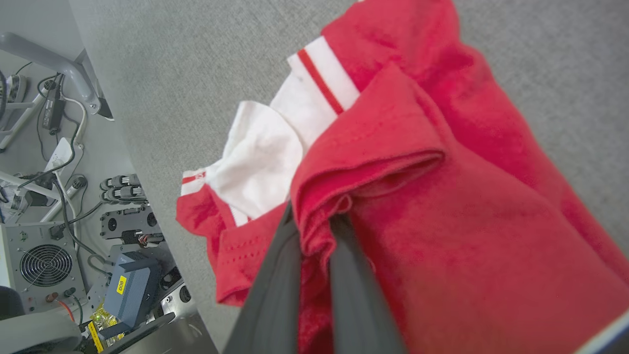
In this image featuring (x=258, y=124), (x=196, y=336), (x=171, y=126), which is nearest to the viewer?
(x=258, y=124)

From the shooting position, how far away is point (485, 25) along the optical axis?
113 millimetres

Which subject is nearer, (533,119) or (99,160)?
(533,119)

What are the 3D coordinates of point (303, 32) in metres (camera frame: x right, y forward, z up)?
(-0.005, 0.143, 0.085)

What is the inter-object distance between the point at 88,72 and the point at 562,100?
1.196m

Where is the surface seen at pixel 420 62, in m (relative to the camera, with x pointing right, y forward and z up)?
(0.048, 0.105, 0.049)

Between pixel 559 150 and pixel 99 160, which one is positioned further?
pixel 99 160

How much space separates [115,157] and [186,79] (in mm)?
786

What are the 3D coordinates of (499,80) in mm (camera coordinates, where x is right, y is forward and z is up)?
(86, 108, 43)

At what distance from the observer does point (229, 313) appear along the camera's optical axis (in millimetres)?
169

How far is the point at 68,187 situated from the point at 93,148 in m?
0.165

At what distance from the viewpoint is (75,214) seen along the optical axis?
778 millimetres

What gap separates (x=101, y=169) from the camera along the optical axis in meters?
0.764

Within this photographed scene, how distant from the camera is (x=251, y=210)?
0.441 feet

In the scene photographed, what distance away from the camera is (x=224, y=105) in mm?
158

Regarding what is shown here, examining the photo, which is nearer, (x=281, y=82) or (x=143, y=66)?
(x=281, y=82)

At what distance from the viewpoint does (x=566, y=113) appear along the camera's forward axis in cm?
9.9

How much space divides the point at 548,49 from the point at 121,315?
25.93 inches

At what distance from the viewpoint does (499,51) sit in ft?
0.360

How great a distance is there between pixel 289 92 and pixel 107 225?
553 millimetres

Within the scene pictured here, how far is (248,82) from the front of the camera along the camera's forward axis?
0.152 meters

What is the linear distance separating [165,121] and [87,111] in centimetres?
96.2

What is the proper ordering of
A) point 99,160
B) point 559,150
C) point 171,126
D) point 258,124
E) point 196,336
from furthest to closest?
point 99,160 → point 196,336 → point 171,126 → point 258,124 → point 559,150
